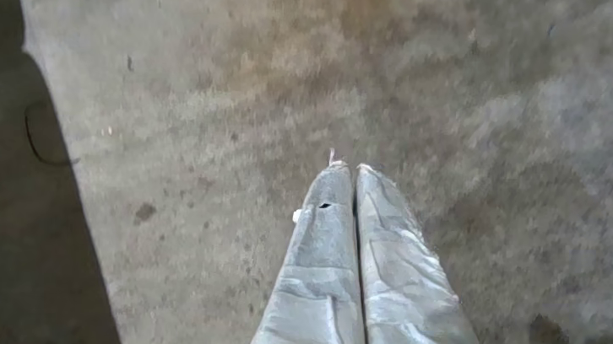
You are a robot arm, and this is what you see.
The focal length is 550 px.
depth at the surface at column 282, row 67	69.8 centimetres
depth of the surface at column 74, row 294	63.0 centimetres
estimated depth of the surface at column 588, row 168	65.7 centimetres
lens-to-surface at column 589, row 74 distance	68.7 centimetres
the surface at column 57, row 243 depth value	64.6 centimetres
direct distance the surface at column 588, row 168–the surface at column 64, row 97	65.1 centimetres
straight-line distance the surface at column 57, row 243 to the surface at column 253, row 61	32.8 centimetres
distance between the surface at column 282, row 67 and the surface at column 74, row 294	37.4 centimetres
